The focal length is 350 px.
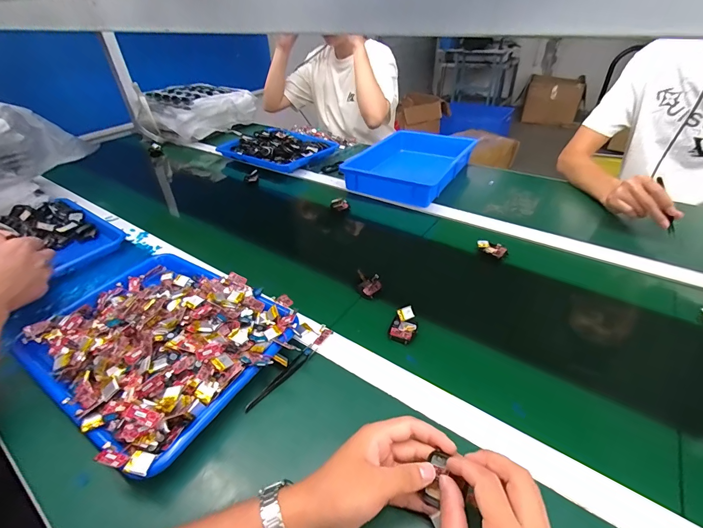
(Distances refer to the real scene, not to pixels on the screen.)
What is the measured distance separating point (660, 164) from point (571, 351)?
61.3cm

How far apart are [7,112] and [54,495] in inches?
30.50

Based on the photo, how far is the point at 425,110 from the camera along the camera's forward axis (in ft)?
7.99

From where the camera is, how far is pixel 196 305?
47.5cm

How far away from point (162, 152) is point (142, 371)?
1.00 metres

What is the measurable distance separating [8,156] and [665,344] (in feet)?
5.62

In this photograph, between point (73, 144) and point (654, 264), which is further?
point (73, 144)

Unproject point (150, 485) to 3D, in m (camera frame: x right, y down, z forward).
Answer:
(-0.210, 0.231, 0.362)

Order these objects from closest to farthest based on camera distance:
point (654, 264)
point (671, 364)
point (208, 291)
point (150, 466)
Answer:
point (150, 466), point (208, 291), point (654, 264), point (671, 364)

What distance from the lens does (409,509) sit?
31.5cm

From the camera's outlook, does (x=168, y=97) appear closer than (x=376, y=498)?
No

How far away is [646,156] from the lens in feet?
2.66

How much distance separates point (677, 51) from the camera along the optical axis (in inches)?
28.88

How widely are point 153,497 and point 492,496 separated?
335 millimetres

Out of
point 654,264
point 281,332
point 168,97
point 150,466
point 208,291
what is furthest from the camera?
point 168,97

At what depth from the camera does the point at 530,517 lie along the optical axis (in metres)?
0.24

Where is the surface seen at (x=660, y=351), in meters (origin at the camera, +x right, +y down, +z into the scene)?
(0.905, 0.257, 1.013)

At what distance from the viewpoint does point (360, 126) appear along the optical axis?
1.18 metres

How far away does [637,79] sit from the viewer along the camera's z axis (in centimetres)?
79.4

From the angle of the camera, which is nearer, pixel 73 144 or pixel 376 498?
pixel 376 498

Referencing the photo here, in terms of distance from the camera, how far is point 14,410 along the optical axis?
0.43 metres

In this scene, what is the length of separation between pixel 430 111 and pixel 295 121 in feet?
4.68

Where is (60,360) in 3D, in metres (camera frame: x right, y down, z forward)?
(-0.379, 0.126, 0.451)
